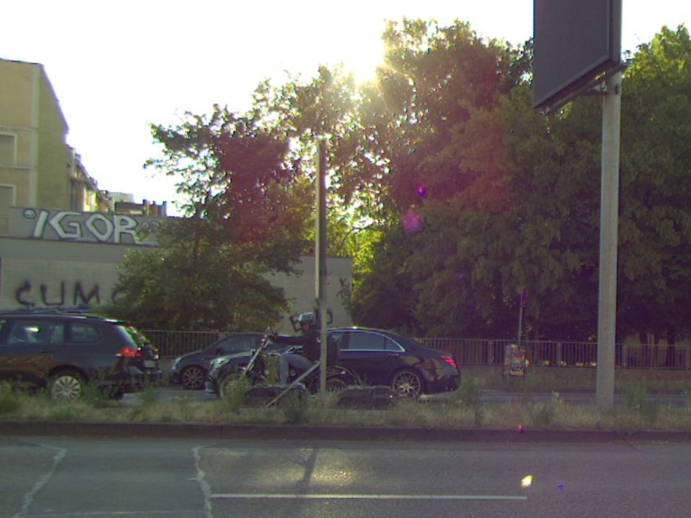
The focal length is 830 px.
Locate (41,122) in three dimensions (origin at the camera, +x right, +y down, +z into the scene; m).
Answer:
(-21.59, -9.33, 65.98)

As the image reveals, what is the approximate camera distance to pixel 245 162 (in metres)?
28.2

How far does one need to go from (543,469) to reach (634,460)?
1.24 meters

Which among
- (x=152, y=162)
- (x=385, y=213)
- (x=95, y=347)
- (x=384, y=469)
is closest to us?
(x=384, y=469)

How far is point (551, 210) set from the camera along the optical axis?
2883 cm

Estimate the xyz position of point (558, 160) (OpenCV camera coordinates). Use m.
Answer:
(6.88, -3.09, 26.41)

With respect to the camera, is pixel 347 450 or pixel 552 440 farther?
pixel 552 440

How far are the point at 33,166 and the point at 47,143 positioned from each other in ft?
6.96

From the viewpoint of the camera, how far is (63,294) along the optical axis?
1518 inches

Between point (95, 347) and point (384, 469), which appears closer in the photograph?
point (384, 469)

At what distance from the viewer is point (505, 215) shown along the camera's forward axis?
29.3m

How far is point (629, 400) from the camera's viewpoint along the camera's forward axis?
10.9 metres

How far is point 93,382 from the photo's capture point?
466 inches

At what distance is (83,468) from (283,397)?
2.98 meters

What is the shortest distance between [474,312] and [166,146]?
12.7 metres

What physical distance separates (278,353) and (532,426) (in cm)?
502

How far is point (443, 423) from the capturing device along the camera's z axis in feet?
33.3

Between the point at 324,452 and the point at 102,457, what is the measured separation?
2.12 meters

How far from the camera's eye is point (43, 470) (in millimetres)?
7806

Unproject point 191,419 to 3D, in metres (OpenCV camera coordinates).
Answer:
(-1.80, 1.86, 10.23)

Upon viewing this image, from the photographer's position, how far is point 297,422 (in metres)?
10.2

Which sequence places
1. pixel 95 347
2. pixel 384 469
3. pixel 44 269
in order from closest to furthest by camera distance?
pixel 384 469, pixel 95 347, pixel 44 269

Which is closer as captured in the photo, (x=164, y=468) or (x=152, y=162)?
(x=164, y=468)
